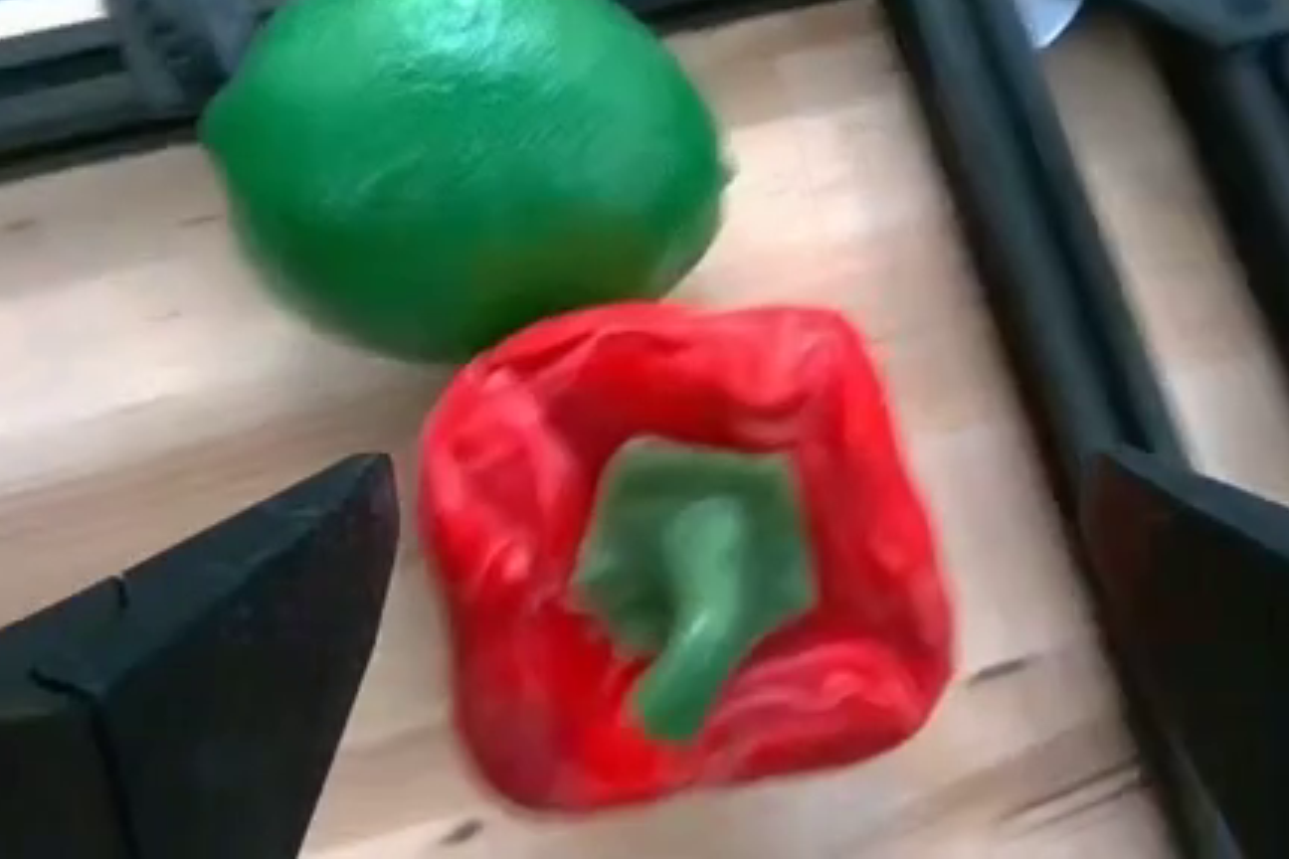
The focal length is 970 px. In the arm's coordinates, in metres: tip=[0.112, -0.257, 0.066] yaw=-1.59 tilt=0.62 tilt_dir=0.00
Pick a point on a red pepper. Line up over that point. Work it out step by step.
Red pepper: at (687, 547)
Spot straight below the gripper: (747, 496)
Gap right in the picture ≈ -0.008 m
Gap up in the picture ≈ -0.006 m
Picture right, in the arm's axes = (cos(yaw), sin(yaw)) = (cos(-1.59), sin(-1.59)) = (-0.019, -1.000)
Picture up, in the arm's axes = (-sin(yaw), cos(yaw)) = (1.000, -0.019)
Move = gap right * picture right + gap up * picture up = -0.008 * (-0.019, -1.000) + (-0.006) * (1.000, -0.019) = (-0.006, 0.008) m
Target = tip + move = (0.112, -0.257) + (-0.006, 0.008) = (0.106, -0.249) m
Length of the move = sqrt((-0.006)^2 + 0.008^2) = 0.010 m
Lined up already (within 0.02 m)? 0.010 < 0.02, so yes
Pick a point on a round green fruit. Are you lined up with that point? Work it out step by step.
Round green fruit: at (458, 150)
Spot straight below the gripper: (747, 496)
Gap right in the picture ≈ -0.042 m
Gap up in the picture ≈ 0.052 m
Picture right, in the arm's axes = (cos(yaw), sin(yaw)) = (cos(-1.59), sin(-1.59)) = (-0.019, -1.000)
Picture up, in the arm's axes = (-sin(yaw), cos(yaw)) = (1.000, -0.019)
Move = gap right * picture right + gap up * picture up = -0.042 * (-0.019, -1.000) + 0.052 * (1.000, -0.019) = (0.053, 0.041) m
Target = tip + move = (0.112, -0.257) + (0.053, 0.041) = (0.165, -0.216) m
Length of the move = sqrt(0.053^2 + 0.041^2) = 0.067 m
Lined up (within 0.02 m)? 0.067 >= 0.02, so no
